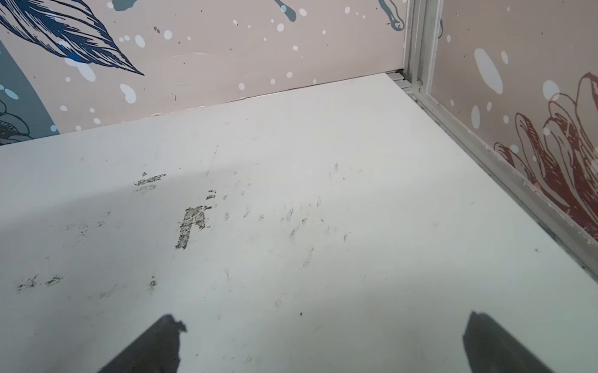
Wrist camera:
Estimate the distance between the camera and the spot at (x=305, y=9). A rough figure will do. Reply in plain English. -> The depth of the spot at (x=305, y=9) is 42 centimeters.
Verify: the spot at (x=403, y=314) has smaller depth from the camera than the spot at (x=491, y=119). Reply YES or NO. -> YES.
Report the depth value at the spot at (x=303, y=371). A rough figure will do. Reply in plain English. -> The z-distance from the camera to the spot at (x=303, y=371) is 18 centimeters.
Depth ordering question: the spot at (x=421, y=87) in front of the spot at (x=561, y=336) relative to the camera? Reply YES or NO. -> NO.
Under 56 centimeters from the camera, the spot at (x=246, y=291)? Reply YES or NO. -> YES.
